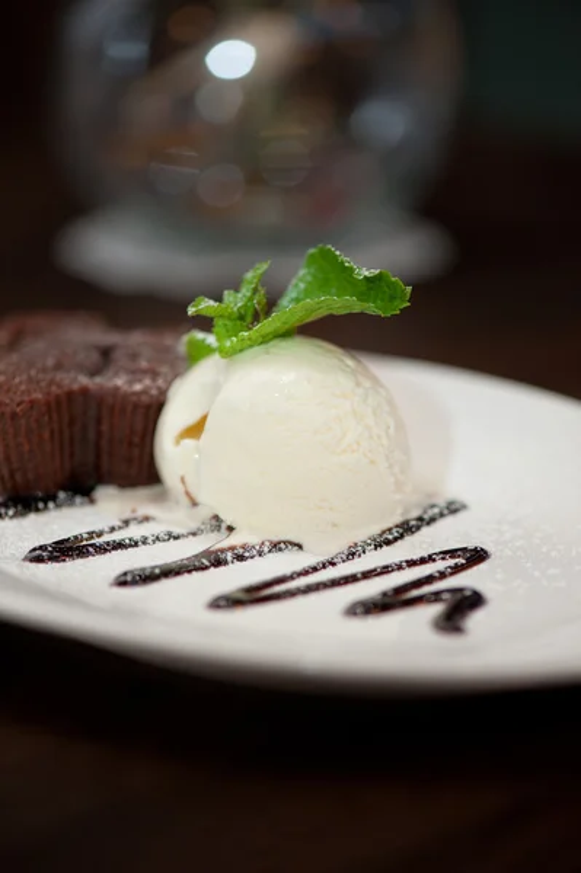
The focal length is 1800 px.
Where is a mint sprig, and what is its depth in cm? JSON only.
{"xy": [294, 304], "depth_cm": 41.2}
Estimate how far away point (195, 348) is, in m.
0.432
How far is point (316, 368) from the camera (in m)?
0.404
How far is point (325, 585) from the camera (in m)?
0.372
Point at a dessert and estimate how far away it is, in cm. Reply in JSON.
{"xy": [289, 416], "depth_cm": 39.8}
